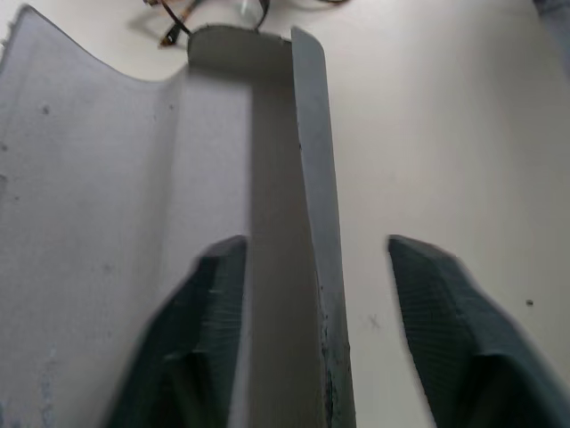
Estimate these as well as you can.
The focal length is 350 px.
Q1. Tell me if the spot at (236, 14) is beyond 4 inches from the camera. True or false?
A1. true

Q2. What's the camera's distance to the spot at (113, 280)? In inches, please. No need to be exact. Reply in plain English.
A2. The distance from the camera to the spot at (113, 280) is 4 inches.

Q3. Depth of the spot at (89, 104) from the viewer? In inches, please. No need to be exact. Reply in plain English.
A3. Seen from the camera, the spot at (89, 104) lies at a depth of 5 inches.

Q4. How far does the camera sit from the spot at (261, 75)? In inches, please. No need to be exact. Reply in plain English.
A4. The z-distance from the camera to the spot at (261, 75) is 6 inches.

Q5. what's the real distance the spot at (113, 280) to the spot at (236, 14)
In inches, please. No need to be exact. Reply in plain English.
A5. Between the spot at (113, 280) and the spot at (236, 14), the distance is 6 inches.

